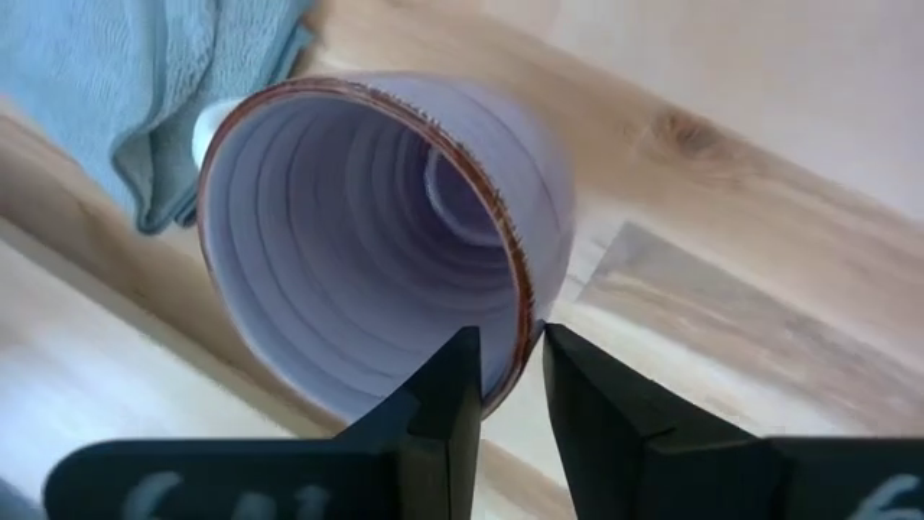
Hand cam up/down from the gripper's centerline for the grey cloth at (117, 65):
up
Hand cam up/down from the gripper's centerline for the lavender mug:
up
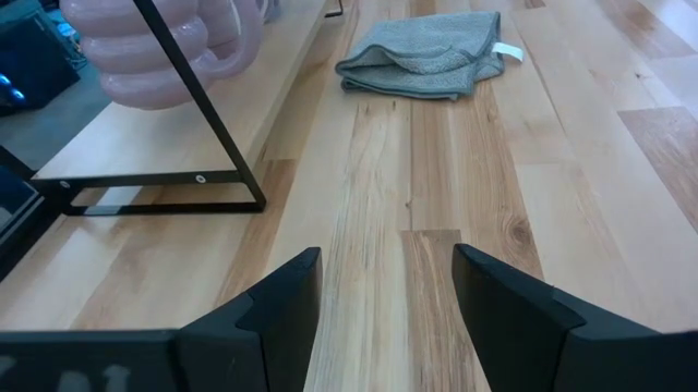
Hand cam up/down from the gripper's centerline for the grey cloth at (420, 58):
up
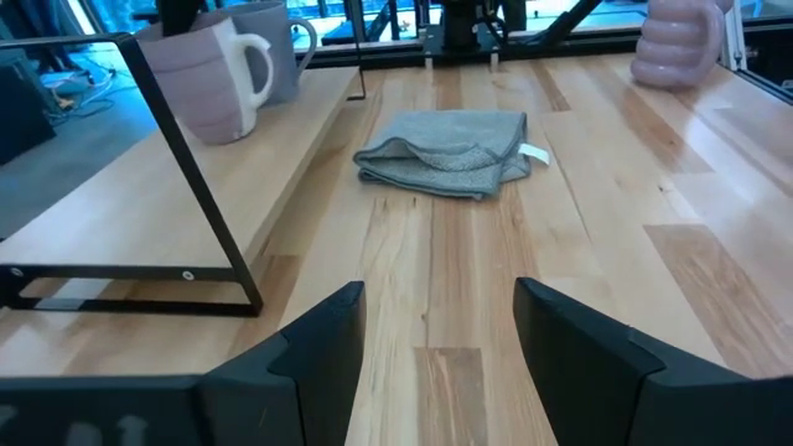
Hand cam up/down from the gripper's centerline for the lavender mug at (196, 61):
up
